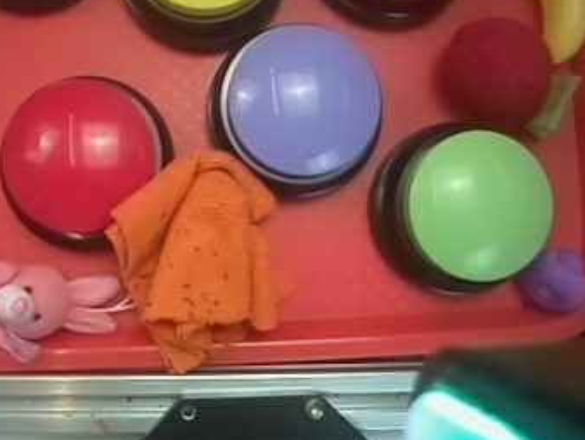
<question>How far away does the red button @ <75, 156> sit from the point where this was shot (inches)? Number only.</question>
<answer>10.0</answer>
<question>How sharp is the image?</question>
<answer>Slightly soft and blurry</answer>
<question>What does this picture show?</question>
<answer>A red tray holds several colourful dome-shaped buttons, an orange cloth, a pink plush toy and a few other small items, with part of a gripper at the bottom edge.</answer>
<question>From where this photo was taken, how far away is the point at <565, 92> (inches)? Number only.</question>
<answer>11.7</answer>
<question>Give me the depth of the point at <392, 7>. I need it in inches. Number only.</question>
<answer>11.7</answer>
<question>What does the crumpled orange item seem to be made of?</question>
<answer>It seems to be made of textured fabric.</answer>
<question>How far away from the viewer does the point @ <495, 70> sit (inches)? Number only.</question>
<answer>11.0</answer>
